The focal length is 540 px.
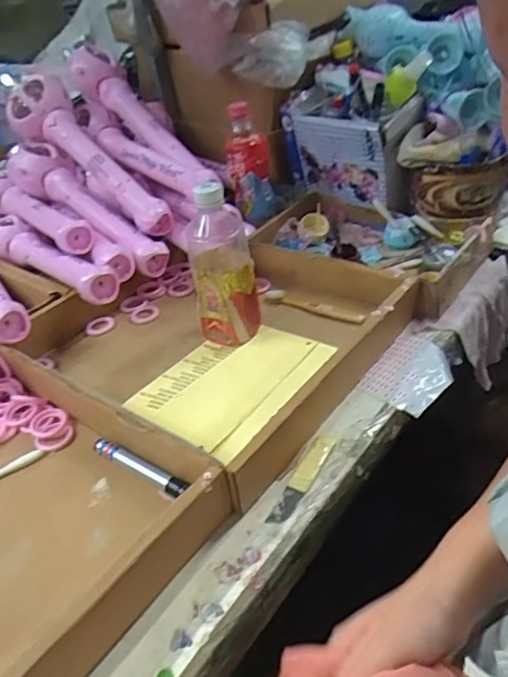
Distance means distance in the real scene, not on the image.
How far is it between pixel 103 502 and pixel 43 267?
1.293 feet

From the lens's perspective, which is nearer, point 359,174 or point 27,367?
point 27,367

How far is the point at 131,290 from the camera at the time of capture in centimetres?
75.4

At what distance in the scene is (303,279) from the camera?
2.352 feet

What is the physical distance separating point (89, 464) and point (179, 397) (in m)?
0.107

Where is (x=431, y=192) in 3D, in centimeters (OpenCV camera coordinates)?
(25.1, -20.6, 75.9)

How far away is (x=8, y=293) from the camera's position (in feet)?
2.328

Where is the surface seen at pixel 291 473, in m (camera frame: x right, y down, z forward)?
(0.034, 0.121, 0.483)

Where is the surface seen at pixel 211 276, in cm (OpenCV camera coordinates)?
(-4.6, -6.7, 58.5)

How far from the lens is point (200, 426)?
0.521 m

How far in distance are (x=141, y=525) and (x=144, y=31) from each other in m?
0.820

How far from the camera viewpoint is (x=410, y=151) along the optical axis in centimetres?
74.0

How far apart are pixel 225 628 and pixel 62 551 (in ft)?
0.502

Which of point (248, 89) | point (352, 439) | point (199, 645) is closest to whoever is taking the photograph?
point (199, 645)

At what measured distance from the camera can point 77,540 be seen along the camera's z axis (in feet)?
1.471

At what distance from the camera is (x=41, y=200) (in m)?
0.832

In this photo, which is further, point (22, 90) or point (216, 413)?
point (22, 90)

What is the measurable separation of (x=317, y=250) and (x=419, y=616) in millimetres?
563

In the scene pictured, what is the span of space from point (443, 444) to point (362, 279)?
1.418ft

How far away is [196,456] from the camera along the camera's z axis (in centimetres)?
44.0

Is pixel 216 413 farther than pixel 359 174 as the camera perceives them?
No

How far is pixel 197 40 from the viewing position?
30.72 inches

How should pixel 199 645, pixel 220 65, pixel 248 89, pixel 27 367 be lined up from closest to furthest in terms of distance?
pixel 199 645
pixel 27 367
pixel 220 65
pixel 248 89
